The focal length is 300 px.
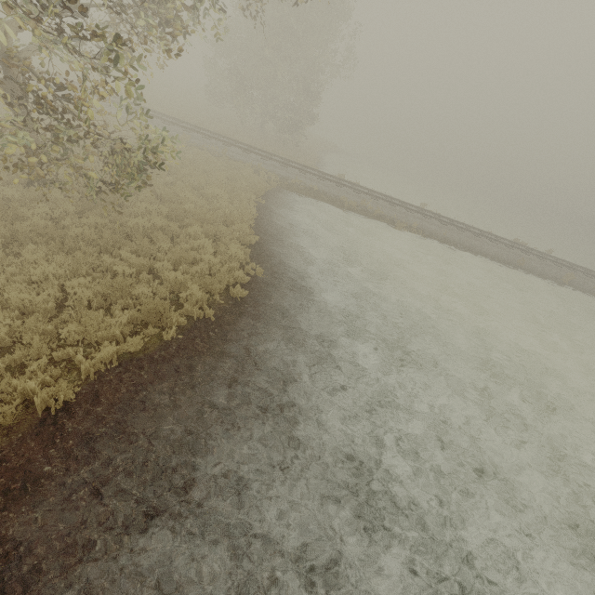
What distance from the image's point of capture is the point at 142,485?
4582 mm

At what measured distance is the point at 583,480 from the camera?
782 centimetres

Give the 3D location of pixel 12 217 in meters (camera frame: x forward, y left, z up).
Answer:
(7.93, 7.59, 2.14)

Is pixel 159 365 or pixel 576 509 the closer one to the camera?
pixel 159 365

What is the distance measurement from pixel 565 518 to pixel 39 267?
12930 mm

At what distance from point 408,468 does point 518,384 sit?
6.75m

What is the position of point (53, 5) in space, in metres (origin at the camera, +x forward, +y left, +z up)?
(3.99, 3.27, 3.92)

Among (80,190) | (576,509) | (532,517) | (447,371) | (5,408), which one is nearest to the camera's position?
(5,408)

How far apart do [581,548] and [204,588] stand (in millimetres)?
7703

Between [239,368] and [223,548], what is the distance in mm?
3251

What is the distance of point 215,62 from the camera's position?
2844 centimetres

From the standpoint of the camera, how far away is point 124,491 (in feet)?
14.6

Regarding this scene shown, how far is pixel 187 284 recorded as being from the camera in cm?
780

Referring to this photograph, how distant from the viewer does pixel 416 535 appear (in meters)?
5.37

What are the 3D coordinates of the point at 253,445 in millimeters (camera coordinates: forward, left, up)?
(5617, 834, -2800)

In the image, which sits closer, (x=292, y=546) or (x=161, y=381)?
(x=292, y=546)

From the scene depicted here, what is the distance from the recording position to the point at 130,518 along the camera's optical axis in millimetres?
4242

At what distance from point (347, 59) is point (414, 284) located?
27.3m

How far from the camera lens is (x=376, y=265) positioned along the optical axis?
14.7 m

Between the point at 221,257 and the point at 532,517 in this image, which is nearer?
the point at 532,517

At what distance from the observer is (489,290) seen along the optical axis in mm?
17703

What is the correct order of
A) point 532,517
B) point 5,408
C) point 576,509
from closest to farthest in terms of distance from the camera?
point 5,408 < point 532,517 < point 576,509
